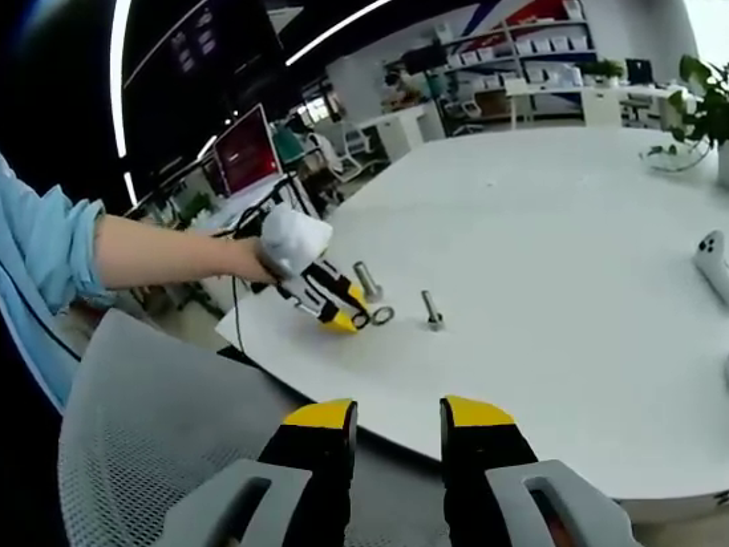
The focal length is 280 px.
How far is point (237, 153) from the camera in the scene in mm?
843

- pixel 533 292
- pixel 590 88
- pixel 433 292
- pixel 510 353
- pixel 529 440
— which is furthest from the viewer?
pixel 590 88

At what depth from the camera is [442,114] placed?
135.03 inches

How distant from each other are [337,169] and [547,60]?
4088mm

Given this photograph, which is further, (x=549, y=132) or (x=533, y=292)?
(x=549, y=132)

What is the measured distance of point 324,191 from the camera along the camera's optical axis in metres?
2.77

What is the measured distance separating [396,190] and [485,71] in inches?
192.47

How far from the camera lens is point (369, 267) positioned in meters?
0.52

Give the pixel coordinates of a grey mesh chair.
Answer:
(153, 437)

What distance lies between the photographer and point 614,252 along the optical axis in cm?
28.4

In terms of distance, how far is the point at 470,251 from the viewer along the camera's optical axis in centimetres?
43.4

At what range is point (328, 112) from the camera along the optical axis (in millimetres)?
5047

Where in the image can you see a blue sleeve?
(25, 255)

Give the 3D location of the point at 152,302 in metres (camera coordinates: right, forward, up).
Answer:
(-3.589, 3.712, -0.461)

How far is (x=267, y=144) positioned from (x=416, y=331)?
2.293 ft

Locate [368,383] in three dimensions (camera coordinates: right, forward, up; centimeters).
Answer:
(0.4, 31.9, -13.1)

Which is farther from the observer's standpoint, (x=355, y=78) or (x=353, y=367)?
(x=355, y=78)

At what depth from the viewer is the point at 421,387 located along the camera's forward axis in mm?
283

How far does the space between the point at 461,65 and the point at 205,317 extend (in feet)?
18.69
